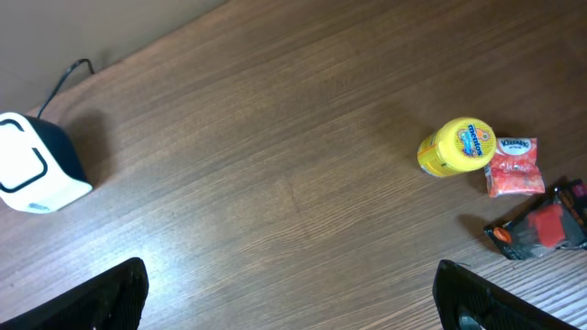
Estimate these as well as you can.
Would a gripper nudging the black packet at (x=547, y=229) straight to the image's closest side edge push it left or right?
Right
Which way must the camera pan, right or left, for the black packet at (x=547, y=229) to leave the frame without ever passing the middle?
Left
